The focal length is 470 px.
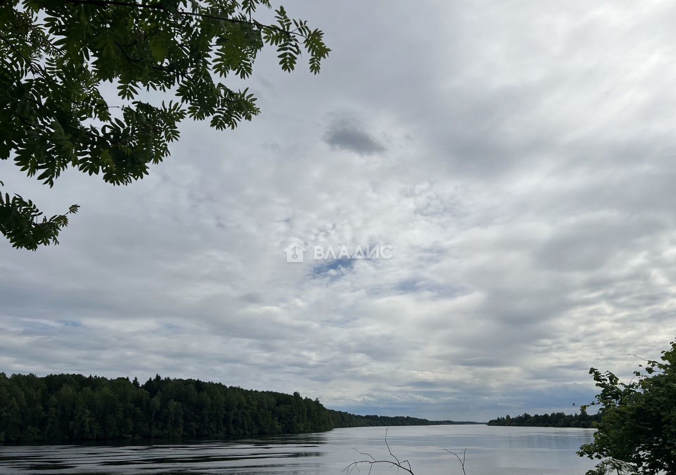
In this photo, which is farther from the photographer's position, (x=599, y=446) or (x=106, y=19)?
(x=599, y=446)

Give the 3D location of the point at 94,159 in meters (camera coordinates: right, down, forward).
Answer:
(-2.01, -0.65, 3.89)

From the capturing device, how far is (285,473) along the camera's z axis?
3659 centimetres

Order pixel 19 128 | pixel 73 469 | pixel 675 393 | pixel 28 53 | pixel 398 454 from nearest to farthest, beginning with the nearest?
pixel 19 128, pixel 28 53, pixel 675 393, pixel 73 469, pixel 398 454

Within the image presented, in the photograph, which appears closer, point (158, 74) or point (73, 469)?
point (158, 74)

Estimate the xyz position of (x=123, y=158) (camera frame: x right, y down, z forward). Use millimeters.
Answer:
(-1857, -685, 4086)

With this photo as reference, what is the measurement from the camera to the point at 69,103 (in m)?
3.72

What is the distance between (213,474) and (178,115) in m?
35.4

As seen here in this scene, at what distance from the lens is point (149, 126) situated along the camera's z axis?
4352mm

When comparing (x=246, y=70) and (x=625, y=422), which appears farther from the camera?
(x=625, y=422)

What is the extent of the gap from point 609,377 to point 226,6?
9.07 meters

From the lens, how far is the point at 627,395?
8.32 metres

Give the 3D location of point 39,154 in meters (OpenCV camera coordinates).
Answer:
(-2.04, -0.57, 3.22)

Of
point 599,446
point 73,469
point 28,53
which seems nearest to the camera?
point 28,53

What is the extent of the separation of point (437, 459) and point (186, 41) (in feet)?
189

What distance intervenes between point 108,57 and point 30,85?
555mm

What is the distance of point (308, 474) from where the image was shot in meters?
36.4

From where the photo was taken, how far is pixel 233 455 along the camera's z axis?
5578 centimetres

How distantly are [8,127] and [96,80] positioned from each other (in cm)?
222

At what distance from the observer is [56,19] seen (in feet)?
10.6

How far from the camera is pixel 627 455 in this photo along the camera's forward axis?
787 cm

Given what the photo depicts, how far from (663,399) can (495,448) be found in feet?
254

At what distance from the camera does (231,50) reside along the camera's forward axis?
3674mm
